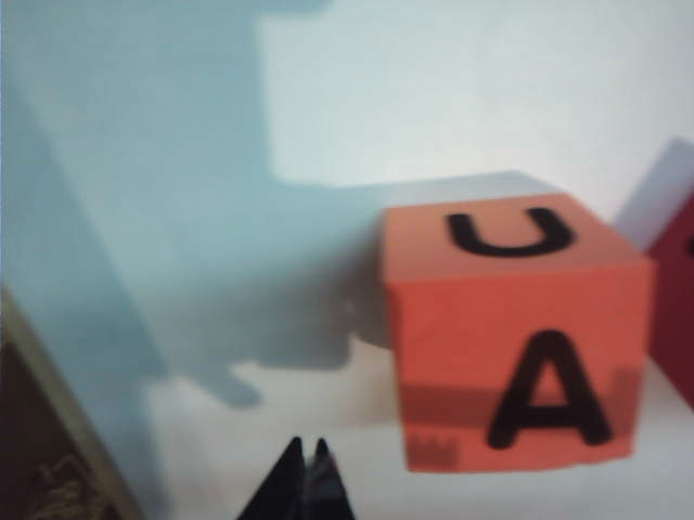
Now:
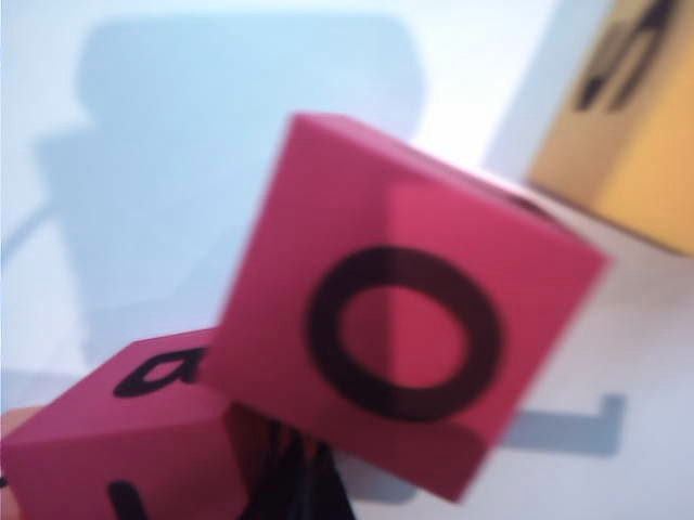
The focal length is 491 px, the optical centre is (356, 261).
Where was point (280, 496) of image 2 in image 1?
on the gripper
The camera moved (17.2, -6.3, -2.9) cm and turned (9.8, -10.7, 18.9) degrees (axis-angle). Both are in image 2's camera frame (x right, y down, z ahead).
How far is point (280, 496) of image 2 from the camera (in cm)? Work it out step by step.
Same point in image 1: it moves with the camera, so can't triangulate
Depth: about 7.9 cm
